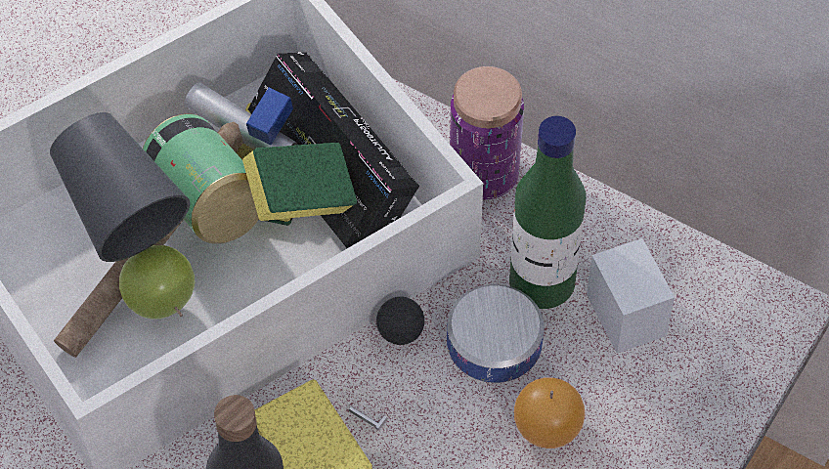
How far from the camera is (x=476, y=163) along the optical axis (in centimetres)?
171.4

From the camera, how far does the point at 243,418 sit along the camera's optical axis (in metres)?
1.385

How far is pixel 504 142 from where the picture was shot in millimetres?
1691

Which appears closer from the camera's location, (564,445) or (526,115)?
(564,445)

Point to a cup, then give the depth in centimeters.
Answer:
(116, 188), 157.5 centimeters

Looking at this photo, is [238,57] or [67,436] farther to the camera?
[238,57]

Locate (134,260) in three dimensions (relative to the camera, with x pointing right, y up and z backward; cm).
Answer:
(-24.3, -2.2, -164.2)

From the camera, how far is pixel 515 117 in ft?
5.517

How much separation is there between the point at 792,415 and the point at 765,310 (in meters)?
0.813

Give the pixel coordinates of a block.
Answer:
(630, 295)

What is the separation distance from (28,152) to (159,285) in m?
0.193

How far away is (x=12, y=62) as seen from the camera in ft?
6.099

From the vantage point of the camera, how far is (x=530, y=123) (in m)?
2.307

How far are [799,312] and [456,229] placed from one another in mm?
320

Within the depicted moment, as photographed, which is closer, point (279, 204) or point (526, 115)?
point (279, 204)

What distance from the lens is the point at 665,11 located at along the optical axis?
78.95 inches

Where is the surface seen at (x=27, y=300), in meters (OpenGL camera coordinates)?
(-0.349, -0.060, -1.707)

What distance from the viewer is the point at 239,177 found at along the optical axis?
1647 millimetres

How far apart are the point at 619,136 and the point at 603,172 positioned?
0.281 ft
